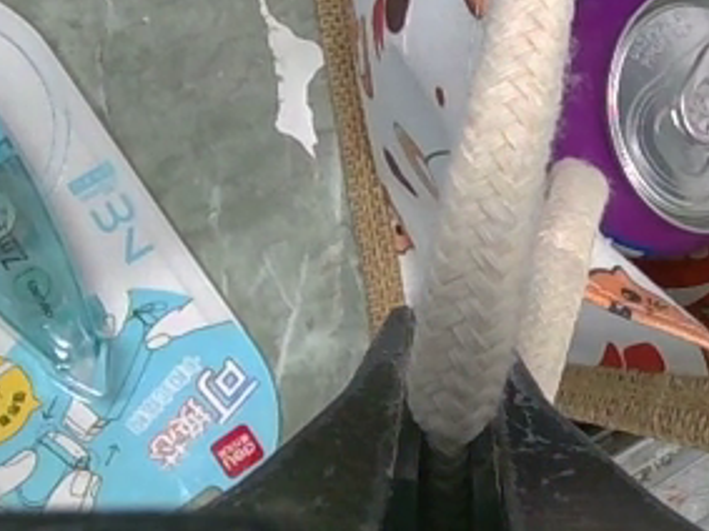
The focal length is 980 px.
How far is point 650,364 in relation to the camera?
0.185m

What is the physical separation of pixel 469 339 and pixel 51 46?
0.627 feet

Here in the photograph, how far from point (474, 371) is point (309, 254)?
189 millimetres

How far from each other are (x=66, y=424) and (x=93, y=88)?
88 millimetres

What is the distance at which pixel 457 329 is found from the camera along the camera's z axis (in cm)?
10.4

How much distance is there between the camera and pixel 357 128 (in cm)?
29.1

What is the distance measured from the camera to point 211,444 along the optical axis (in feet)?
0.919

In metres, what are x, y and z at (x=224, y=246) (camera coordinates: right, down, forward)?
(-0.036, -0.006, 0.280)

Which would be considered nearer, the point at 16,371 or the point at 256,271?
the point at 16,371

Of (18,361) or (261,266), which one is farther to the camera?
(261,266)

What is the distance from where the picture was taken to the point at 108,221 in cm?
26.6

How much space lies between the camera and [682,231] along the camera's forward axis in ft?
0.659

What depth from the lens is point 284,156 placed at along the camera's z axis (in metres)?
0.286

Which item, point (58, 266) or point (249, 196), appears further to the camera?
point (249, 196)

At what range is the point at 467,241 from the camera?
0.340 feet

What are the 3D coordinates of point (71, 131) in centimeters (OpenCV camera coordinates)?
(-7.3, -3.5, 26.1)

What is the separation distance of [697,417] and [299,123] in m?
0.153

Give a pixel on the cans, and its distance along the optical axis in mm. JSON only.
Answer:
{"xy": [702, 103], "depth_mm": 201}
